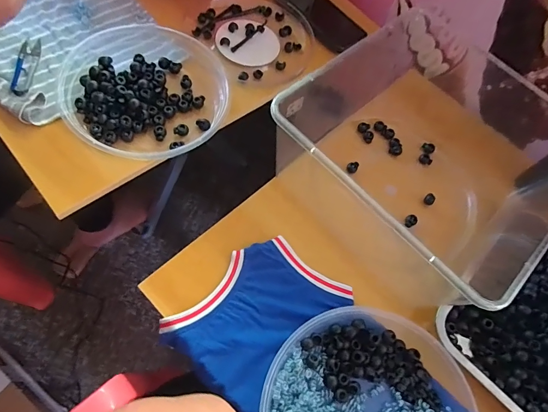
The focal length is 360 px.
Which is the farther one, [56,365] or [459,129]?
[56,365]

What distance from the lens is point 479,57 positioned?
636 mm

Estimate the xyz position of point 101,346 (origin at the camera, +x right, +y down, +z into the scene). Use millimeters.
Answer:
(-420, 344, 845)

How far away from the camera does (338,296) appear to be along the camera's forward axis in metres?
0.45

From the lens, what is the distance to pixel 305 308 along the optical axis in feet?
1.46

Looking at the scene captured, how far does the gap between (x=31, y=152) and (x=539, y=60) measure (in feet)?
2.39

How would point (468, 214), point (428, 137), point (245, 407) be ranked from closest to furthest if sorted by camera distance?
point (245, 407), point (468, 214), point (428, 137)

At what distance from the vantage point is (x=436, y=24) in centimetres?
66.5

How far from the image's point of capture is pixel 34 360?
813 mm

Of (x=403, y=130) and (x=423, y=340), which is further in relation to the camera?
(x=403, y=130)

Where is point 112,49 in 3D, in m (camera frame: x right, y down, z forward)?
(-0.234, -0.223, 0.523)

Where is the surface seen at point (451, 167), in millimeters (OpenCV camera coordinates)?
(276, -58, 580)

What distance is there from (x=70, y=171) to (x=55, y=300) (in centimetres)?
55.9

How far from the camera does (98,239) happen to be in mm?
841

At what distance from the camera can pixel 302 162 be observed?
518 millimetres

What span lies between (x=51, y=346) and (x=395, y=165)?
2.721 ft

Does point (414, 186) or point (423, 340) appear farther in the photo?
point (414, 186)

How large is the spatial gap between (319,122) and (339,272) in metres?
0.27

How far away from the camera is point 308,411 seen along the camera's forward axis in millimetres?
380

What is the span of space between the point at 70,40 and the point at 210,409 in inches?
21.65

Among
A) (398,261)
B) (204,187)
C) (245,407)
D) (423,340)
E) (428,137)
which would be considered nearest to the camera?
(245,407)

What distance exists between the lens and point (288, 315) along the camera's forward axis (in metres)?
0.43

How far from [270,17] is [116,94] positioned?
31.6 centimetres
